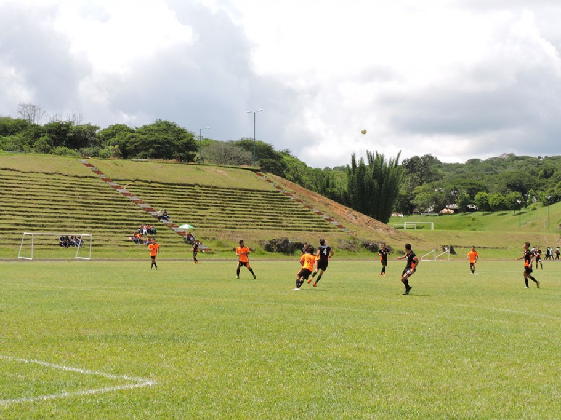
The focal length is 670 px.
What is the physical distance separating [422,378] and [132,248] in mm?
52538

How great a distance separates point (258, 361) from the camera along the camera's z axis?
32.2ft

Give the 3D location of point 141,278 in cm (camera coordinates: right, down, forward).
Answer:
(-597, 295, 2869)

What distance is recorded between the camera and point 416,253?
75.0m

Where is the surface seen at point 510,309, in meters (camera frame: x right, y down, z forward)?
(6.08, 2.64, 17.72)

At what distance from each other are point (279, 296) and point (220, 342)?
9203 mm

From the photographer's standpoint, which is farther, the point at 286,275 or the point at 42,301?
the point at 286,275

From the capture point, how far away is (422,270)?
42.1 meters

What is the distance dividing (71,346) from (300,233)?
6382cm

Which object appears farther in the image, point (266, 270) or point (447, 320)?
point (266, 270)

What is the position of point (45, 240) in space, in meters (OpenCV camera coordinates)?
(-20.38, 2.62, 57.58)

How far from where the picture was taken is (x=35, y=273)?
104 ft

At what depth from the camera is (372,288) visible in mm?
25361

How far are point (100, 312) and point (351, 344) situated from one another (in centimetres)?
662

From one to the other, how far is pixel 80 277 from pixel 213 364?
67.4 ft

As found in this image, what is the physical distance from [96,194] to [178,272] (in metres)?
43.4

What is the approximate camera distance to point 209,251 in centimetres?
6273

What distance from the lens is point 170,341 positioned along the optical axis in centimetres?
1138

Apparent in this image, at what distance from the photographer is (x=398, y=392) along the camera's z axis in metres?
8.09

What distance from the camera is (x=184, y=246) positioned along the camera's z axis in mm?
62385

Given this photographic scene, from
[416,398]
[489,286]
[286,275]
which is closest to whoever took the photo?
[416,398]

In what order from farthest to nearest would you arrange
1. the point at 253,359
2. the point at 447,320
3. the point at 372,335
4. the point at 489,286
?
1. the point at 489,286
2. the point at 447,320
3. the point at 372,335
4. the point at 253,359

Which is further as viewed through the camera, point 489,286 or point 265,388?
point 489,286
